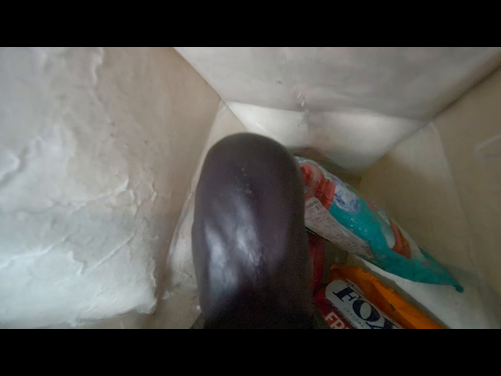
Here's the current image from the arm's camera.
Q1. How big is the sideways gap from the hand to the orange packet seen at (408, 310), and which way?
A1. 11.7 centimeters to the right

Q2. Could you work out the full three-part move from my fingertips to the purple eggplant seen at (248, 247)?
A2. 0.4 centimeters to the left, 4.8 centimeters up, 0.9 centimeters back

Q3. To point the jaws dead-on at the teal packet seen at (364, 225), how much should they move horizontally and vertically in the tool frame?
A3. 6.6 centimeters to the right, 2.8 centimeters up

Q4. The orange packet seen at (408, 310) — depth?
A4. 14.5 centimeters

